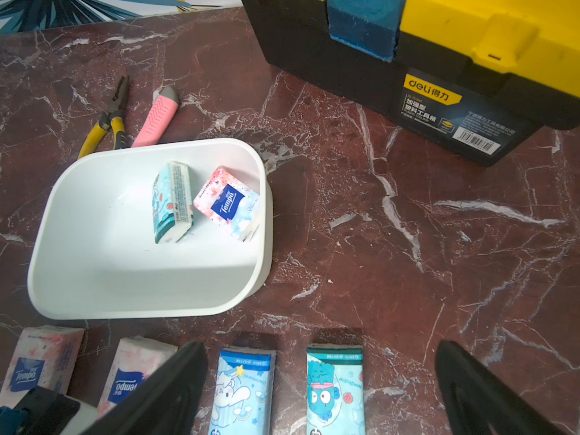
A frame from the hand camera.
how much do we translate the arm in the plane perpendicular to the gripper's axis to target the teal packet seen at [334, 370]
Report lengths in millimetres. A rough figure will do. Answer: 12mm right, 132mm down
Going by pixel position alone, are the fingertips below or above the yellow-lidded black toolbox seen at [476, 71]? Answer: below
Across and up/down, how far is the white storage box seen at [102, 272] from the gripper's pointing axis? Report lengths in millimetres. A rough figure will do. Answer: 270mm left, 107mm down
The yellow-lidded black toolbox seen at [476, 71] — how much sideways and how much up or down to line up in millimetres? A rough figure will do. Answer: 115mm right, 95mm up
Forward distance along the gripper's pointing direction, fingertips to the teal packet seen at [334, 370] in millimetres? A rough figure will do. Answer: 78mm
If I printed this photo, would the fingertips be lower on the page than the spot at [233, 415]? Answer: no
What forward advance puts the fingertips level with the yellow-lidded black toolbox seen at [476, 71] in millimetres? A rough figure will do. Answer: 145mm
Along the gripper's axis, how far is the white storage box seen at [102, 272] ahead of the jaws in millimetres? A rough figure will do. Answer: 174mm
